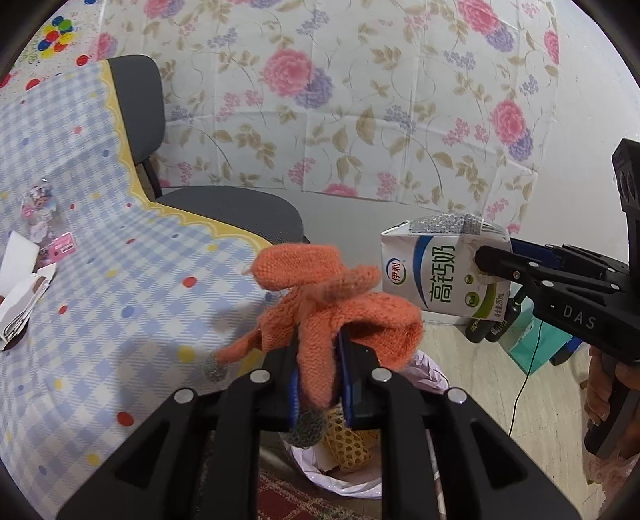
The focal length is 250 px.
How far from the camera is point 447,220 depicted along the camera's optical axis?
0.167 meters

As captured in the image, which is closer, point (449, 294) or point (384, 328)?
point (384, 328)

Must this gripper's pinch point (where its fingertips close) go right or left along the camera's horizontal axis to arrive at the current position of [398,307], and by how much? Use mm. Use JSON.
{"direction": "right", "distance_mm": 40}

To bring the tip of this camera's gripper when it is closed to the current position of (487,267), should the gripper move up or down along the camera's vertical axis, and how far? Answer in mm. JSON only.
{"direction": "up", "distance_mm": 37}

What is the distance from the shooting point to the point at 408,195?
52.4 cm

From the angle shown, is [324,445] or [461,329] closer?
[324,445]

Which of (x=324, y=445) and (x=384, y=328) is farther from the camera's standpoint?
(x=324, y=445)

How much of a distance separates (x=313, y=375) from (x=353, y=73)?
1.691 feet

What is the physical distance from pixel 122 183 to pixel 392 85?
0.562 meters

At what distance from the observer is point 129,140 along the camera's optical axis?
0.318 meters

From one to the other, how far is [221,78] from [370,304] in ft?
1.854

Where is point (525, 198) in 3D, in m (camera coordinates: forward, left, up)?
(0.461, -0.543, 0.189)

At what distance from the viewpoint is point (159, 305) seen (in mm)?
192

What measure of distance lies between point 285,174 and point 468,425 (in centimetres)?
55.8

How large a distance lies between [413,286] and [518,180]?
21.76 inches

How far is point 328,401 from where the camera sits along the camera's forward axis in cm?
8.1

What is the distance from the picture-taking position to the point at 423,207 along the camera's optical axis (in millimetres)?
535

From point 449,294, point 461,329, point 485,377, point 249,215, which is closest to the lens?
point 449,294

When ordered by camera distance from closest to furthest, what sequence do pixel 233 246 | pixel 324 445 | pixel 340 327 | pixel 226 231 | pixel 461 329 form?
pixel 340 327 < pixel 233 246 < pixel 226 231 < pixel 324 445 < pixel 461 329

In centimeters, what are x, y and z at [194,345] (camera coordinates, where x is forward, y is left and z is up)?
(17.9, 10.3, -6.2)

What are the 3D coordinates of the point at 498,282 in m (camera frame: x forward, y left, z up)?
(0.143, -0.128, -0.009)

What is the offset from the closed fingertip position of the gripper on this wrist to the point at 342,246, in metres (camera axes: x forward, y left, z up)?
(0.504, -0.060, 0.096)

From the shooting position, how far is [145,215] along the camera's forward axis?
34.1 centimetres

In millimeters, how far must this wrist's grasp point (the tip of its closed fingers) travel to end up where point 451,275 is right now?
106

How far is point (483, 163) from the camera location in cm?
43.9

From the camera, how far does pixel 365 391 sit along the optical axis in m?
0.070

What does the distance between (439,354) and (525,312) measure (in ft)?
1.434
